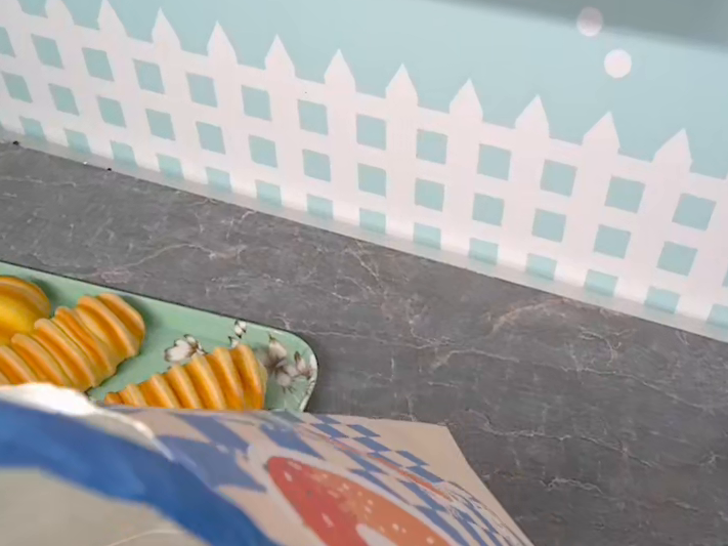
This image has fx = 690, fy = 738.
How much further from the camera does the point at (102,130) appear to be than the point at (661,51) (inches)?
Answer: 12.0
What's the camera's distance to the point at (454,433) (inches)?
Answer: 20.7
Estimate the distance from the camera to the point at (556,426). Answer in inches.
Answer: 20.7
